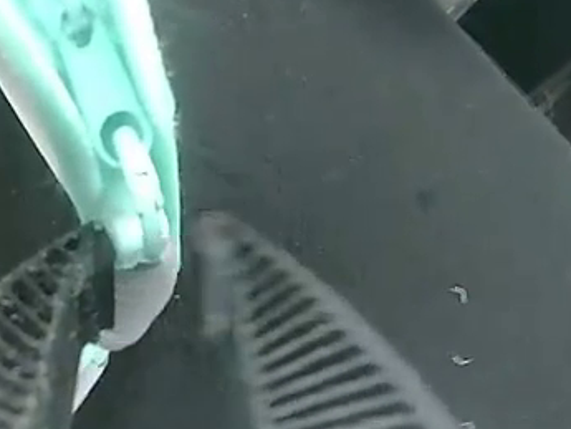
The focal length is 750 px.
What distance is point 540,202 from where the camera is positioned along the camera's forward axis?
42.9 centimetres

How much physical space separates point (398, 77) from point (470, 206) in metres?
0.081

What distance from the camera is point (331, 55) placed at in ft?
1.331

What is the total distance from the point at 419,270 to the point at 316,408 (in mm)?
275

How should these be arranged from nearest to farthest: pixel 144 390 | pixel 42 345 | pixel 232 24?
pixel 42 345
pixel 144 390
pixel 232 24

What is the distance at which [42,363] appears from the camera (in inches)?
3.71

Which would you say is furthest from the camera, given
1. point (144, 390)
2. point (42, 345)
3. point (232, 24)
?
point (232, 24)

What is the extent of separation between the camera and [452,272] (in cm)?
37.0

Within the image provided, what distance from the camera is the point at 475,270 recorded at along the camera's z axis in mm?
379

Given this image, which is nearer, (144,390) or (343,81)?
(144,390)

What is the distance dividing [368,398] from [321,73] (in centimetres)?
31.7

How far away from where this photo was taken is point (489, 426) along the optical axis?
13.24 inches

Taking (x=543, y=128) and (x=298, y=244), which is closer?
(x=298, y=244)

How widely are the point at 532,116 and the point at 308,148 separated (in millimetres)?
169

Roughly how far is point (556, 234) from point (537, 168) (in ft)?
0.138

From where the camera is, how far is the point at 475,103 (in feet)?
1.464

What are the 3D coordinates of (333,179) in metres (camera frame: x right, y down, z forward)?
(0.022, -0.017, 0.362)

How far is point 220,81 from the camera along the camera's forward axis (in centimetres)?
35.5

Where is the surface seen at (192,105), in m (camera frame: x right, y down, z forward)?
(-0.042, -0.050, 0.339)

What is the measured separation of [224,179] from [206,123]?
29 millimetres

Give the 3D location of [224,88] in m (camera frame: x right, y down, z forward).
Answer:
(-0.029, -0.060, 0.354)

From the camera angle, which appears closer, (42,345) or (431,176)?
(42,345)

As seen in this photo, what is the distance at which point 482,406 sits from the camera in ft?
1.114
